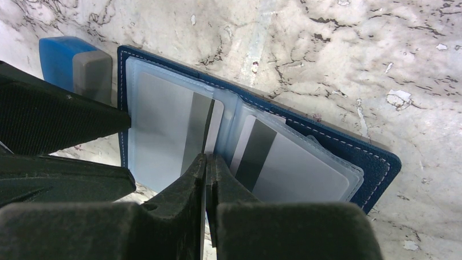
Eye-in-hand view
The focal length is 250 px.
The TCP must translate sideways to align with the bright blue block, by 0.095 m to the left.
The approach depth from the fingertips to the dark navy bifold card holder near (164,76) is about 0.031 m.
For the fingers to line up with the dark navy bifold card holder, the hand should shift 0.025 m to the left.
The approach depth from the fingertips to the bright blue block is about 0.059 m.
